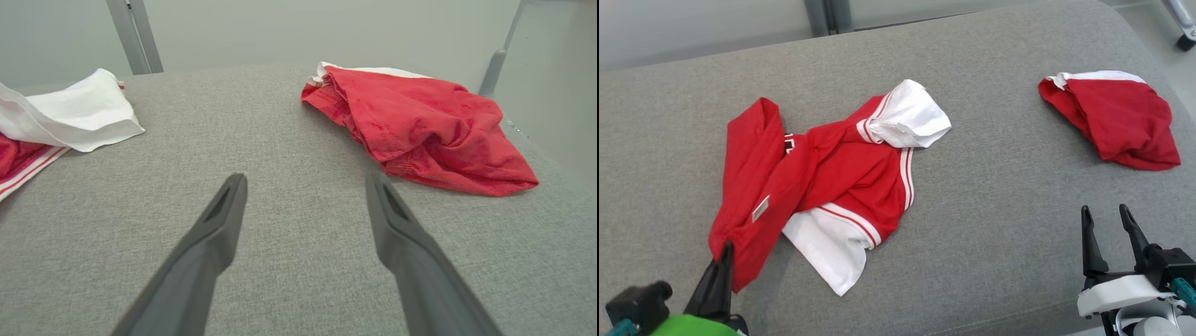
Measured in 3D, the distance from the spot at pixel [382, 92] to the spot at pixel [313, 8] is 55.2 centimetres.
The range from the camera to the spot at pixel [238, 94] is 35.4 centimetres.
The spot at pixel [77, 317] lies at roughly 16.4 centimetres from the camera.
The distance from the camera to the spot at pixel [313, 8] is 70.5 centimetres.
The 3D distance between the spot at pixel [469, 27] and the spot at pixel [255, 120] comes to 79.3 centimetres.
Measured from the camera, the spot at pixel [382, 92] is 25.7 centimetres away.
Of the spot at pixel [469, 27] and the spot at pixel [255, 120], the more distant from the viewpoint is the spot at pixel [469, 27].
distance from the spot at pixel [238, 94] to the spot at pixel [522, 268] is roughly 31.2 centimetres
